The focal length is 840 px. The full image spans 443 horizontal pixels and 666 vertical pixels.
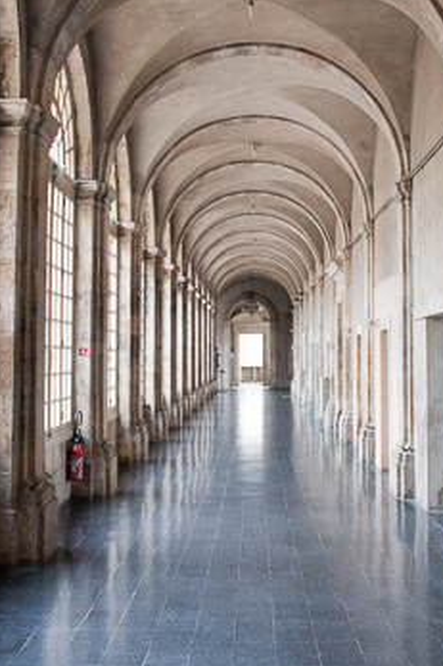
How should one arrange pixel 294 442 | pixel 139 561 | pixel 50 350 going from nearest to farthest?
1. pixel 139 561
2. pixel 50 350
3. pixel 294 442

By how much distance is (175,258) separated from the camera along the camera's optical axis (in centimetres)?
2489

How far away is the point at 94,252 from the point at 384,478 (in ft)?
19.5

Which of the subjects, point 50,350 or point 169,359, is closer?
point 50,350

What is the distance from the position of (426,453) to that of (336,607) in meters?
4.61

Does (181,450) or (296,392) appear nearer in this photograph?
(181,450)

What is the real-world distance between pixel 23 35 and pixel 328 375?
62.2ft

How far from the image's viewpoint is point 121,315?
1592 centimetres

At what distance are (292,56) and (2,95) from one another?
6.40 metres

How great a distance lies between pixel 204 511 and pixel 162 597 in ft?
12.9

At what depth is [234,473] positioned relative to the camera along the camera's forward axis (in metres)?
14.7

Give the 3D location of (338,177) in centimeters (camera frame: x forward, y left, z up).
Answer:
(2031, -288, 382)

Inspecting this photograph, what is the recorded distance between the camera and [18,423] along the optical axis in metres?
8.21

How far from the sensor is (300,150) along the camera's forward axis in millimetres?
20209

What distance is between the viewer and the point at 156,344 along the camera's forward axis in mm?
20910

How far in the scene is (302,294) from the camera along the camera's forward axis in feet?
127

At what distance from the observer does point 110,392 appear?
49.6 ft

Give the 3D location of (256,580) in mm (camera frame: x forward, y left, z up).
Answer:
(7651, -308, -2166)

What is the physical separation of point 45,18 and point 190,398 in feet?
73.6

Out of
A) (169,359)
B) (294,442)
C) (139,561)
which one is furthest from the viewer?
(169,359)

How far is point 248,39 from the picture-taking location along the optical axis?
42.2ft

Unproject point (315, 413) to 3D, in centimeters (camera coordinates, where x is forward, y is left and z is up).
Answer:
(2914, -323, -273)

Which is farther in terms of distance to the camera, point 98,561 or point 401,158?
point 401,158
